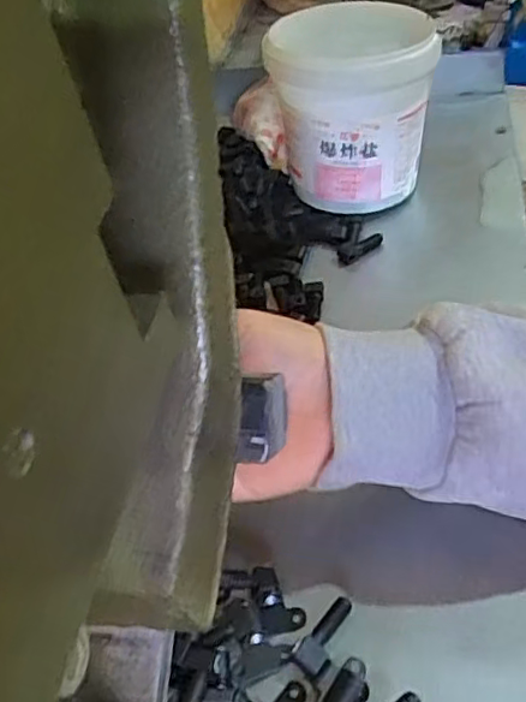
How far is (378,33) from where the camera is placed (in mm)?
524

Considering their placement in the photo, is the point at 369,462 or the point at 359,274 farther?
the point at 359,274

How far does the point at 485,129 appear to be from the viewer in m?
0.601

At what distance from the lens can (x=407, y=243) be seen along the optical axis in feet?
1.661

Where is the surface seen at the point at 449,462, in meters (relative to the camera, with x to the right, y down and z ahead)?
(0.082, 0.049, 0.308)

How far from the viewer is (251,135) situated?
60.4cm

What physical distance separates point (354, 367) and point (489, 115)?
1.341ft

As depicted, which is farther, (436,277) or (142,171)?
(436,277)

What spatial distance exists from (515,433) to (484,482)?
27 mm

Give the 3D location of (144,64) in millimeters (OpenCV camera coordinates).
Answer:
(-25, -61, 146)

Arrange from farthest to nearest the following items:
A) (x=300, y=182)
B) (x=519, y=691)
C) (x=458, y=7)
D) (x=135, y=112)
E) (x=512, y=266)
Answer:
1. (x=458, y=7)
2. (x=300, y=182)
3. (x=512, y=266)
4. (x=519, y=691)
5. (x=135, y=112)

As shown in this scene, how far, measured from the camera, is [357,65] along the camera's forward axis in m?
0.443

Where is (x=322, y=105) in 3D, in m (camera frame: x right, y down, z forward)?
(0.041, -0.169, 0.469)

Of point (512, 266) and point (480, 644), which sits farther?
point (512, 266)

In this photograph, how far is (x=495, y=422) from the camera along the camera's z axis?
0.296 meters

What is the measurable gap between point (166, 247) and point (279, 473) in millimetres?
184

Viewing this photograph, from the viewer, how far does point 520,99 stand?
91.5 cm

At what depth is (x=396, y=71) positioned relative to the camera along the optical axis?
0.448 m

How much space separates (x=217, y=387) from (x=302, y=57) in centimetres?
36.2

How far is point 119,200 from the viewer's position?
155mm

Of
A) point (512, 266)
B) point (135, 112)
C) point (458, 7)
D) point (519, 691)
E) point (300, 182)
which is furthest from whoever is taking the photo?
point (458, 7)

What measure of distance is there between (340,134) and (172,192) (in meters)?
0.358

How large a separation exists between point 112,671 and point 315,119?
386mm
